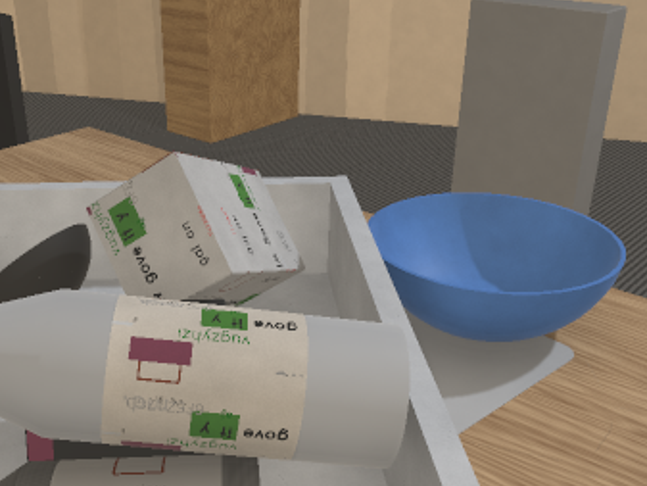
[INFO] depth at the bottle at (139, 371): 11.9 in
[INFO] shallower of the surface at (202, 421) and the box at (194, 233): the surface at (202, 421)
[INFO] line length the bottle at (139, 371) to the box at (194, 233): 6.2 in
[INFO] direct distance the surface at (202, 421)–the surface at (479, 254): 14.5 in
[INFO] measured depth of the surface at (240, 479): 12.7 in
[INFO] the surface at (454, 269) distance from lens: 24.8 in
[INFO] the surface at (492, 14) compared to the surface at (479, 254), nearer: the surface at (479, 254)
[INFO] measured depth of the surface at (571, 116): 76.7 in
